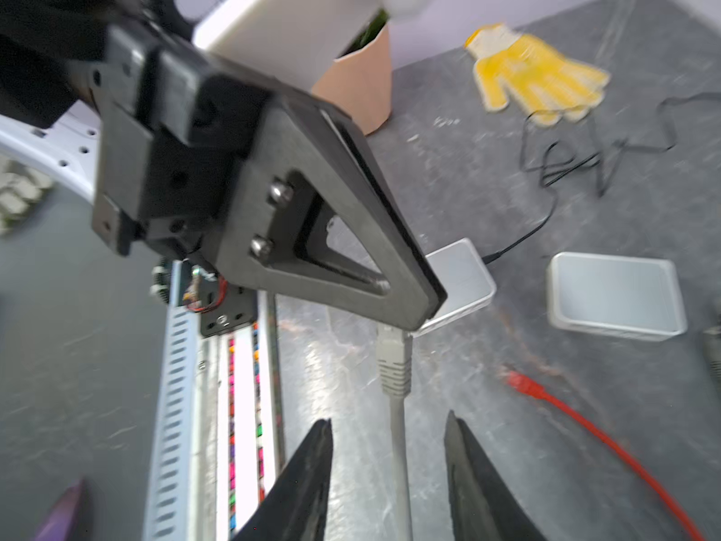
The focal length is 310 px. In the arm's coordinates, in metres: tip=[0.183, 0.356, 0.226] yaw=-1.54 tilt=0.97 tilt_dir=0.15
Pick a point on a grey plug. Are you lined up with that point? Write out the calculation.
Grey plug: pixel (393, 358)
Where the gripper would land, going straight down: (426, 438)
Gap right in the picture ≈ 0.001 m
Gap up in the picture ≈ 0.025 m
Picture right, in the arm's axes = (cos(yaw), sin(yaw)) = (cos(-1.54), sin(-1.54)) = (0.031, -1.000)
Picture up, in the arm's axes = (-sin(yaw), cos(yaw)) = (1.000, 0.031)
Move = gap right × picture right + gap up × picture up = 0.001 × (0.031, -1.000) + 0.025 × (1.000, 0.031) = (0.025, 0.000) m
New position = tip + move = (0.183, 0.356) + (0.025, 0.000) = (0.208, 0.356) m
Distance to move = √(0.025² + 0.000²) = 0.025 m
Lined up (within 0.02 m)? 0.025 ≥ 0.02, so no
